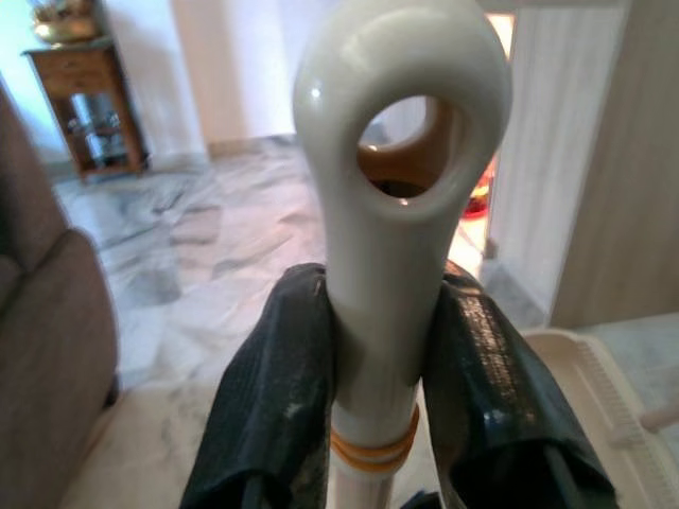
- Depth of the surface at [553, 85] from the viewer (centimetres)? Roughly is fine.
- Seen from the camera, the surface at [553, 85] lies at a depth of 99 cm.
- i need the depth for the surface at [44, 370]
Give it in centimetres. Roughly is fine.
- Looking through the camera, the surface at [44, 370] is about 78 cm away.
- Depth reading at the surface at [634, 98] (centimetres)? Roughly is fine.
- The surface at [634, 98] sits 84 cm from the camera.
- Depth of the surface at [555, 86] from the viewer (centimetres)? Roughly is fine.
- The range from the camera to the surface at [555, 86] is 98 cm.
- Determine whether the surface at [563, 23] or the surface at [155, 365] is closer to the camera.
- Between the surface at [563, 23] and the surface at [155, 365], the lens is nearest to the surface at [563, 23].
